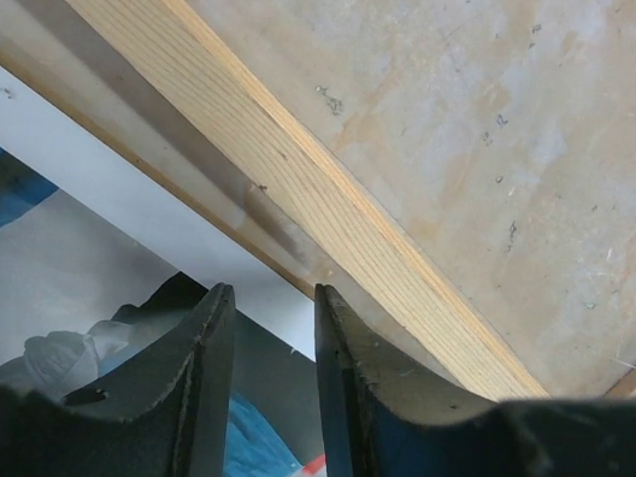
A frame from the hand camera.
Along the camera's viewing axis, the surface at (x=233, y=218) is 148mm out.
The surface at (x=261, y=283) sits 155mm from the camera.
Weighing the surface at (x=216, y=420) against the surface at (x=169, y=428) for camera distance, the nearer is the surface at (x=169, y=428).
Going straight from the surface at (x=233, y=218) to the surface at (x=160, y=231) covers 21mm.
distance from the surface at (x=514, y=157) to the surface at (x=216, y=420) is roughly 126mm
